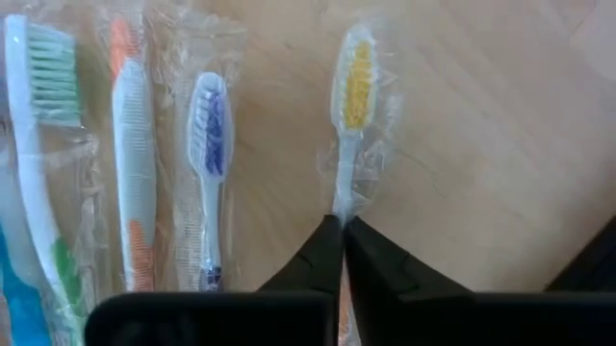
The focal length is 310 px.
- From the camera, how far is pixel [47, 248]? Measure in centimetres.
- 9.2 cm
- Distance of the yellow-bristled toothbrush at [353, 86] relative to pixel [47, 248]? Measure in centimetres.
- 10.3 cm
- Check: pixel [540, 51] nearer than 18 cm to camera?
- yep
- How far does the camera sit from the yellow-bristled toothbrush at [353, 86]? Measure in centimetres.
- 8.9 cm
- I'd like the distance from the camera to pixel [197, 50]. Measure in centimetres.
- 8.8 cm
